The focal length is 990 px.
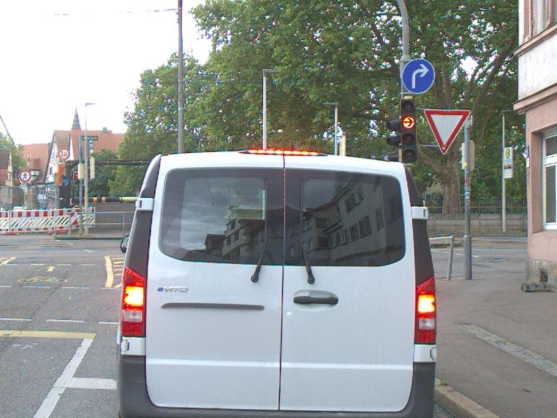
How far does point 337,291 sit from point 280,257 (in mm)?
363

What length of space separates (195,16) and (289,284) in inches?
1623

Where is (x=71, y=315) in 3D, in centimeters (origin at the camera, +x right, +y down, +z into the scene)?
(-288, 141, 1366)

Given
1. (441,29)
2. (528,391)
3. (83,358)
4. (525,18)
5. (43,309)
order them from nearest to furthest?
(528,391)
(83,358)
(43,309)
(525,18)
(441,29)

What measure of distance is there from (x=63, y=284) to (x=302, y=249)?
44.8ft

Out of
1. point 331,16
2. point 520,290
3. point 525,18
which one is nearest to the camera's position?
point 520,290

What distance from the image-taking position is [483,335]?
12.1 m

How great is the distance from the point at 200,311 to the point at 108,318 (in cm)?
843

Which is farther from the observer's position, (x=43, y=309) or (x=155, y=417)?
(x=43, y=309)

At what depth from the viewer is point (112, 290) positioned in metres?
17.6

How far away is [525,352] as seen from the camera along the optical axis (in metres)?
11.0

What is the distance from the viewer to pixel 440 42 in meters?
44.7

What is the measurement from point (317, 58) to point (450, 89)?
7880 millimetres

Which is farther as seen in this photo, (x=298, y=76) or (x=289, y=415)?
(x=298, y=76)

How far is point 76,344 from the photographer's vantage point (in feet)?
36.3

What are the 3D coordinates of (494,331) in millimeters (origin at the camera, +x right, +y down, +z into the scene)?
(2737, 1491, 12728)

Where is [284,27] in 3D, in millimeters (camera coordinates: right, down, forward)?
(204, -7203, 41456)

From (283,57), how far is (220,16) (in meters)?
4.80

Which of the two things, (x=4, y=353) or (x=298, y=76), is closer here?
(x=4, y=353)

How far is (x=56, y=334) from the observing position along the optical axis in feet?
38.3

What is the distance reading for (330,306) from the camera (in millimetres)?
5504

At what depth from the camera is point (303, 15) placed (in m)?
41.3

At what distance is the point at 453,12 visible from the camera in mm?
45089
